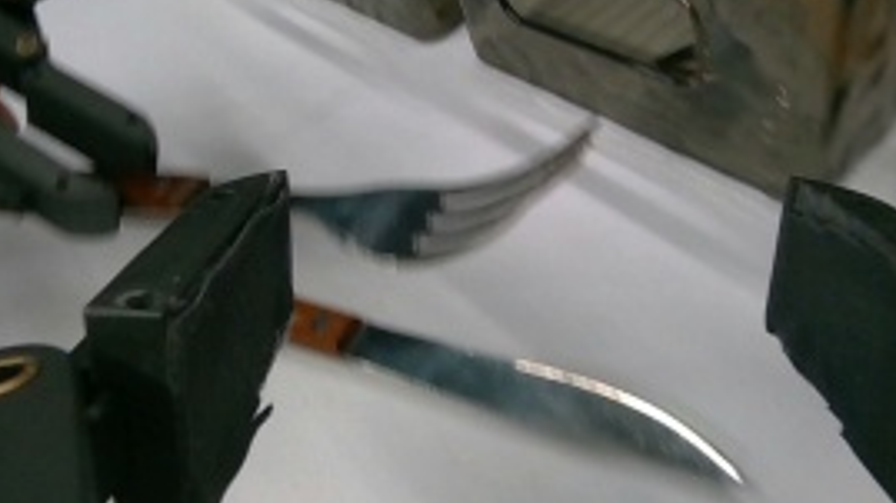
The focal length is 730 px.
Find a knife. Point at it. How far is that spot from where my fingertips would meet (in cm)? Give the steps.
Where the fingertips would meet: pixel (516, 205), depth ≈ 11.2 cm
Knife: pixel (554, 401), depth ≈ 18.2 cm
Forward = object depth − fingertip depth = 18.2 − 11.2 = 7.0 cm
Right of the fingertips ≈ 1.5 cm
Down from the fingertips ≈ 5.3 cm
Straight-line distance = √(forward² + right² + down²) = √(7.0² + 1.5² + 5.3²) = 8.9 cm
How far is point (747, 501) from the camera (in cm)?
15.4
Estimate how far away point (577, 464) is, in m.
0.17
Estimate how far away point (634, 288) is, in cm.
20.0
